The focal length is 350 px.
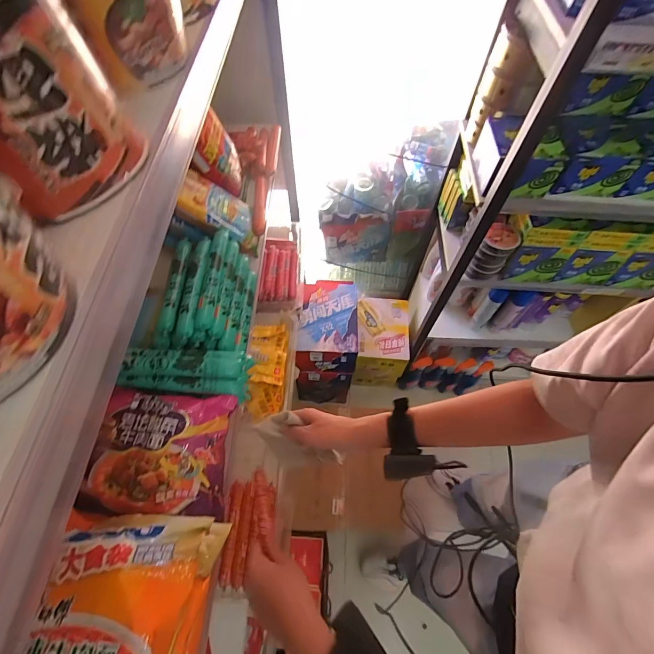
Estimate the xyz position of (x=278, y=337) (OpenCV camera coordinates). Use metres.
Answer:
(-0.110, 0.024, 0.807)

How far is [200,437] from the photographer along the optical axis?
401 mm

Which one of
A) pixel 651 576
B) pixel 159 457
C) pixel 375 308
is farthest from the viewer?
pixel 375 308

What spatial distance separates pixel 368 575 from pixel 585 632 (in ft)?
3.625

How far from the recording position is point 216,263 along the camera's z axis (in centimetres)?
50.8

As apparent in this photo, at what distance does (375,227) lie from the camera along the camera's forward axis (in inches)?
53.99

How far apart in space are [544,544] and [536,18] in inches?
32.23

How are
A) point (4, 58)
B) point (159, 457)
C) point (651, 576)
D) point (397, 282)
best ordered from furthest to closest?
point (397, 282) > point (159, 457) > point (651, 576) > point (4, 58)

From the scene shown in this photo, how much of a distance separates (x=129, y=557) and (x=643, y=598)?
37.2cm

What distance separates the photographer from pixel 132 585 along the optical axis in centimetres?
29.1

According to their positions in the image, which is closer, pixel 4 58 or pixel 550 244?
pixel 4 58

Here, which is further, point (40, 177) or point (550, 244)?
point (550, 244)

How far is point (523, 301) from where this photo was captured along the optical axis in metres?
1.075

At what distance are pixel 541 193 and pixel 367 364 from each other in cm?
77.2

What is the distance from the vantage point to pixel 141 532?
31.9 cm

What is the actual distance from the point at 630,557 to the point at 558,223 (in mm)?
769

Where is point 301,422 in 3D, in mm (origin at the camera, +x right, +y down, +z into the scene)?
(-40, 149, 554)

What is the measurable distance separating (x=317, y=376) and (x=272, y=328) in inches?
20.35

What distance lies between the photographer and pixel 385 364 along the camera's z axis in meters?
1.315

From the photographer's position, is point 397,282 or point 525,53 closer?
point 525,53

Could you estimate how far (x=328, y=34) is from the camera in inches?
45.99

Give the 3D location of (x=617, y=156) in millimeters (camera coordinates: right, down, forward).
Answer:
(546, -320, 664)

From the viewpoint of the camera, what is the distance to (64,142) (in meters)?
0.222
